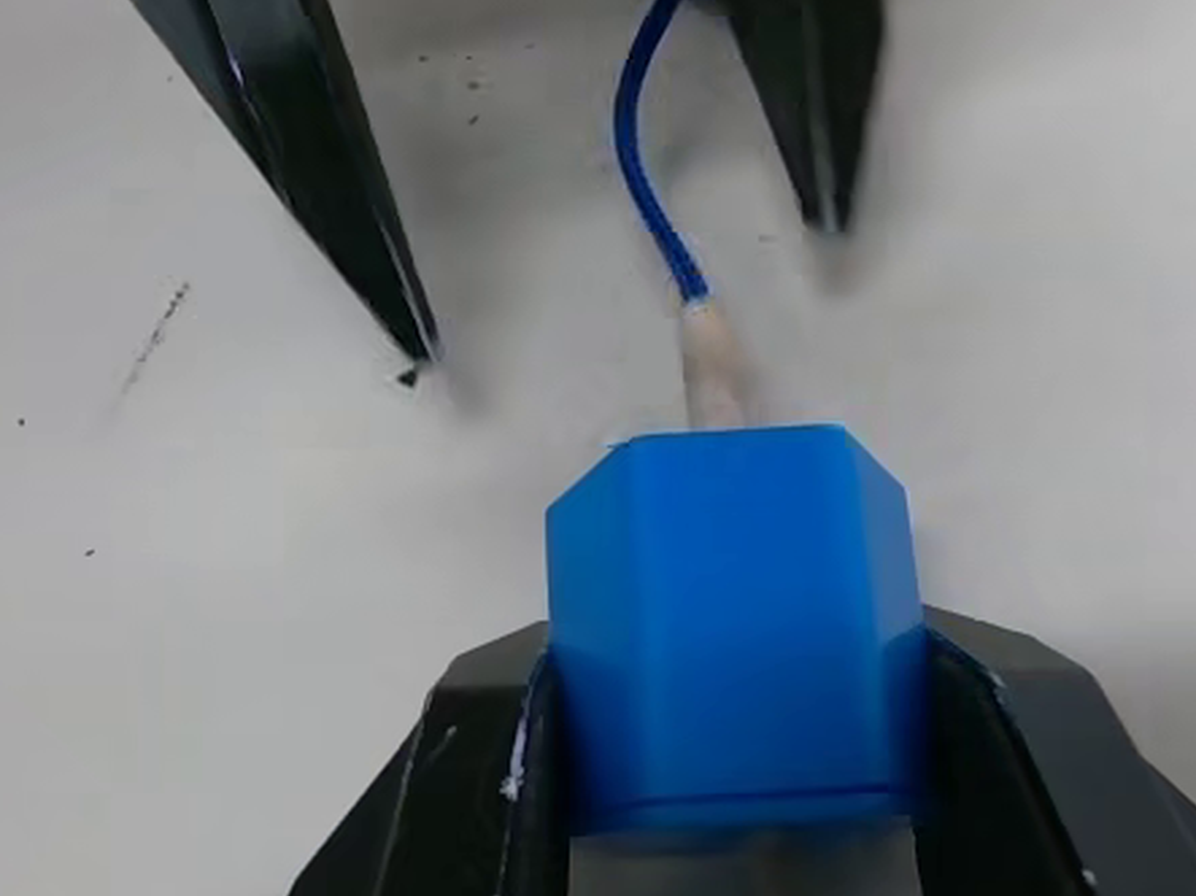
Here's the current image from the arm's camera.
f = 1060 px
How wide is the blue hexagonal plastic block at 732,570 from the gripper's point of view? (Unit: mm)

30 mm.

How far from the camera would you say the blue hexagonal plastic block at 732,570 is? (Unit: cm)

8.0 cm.

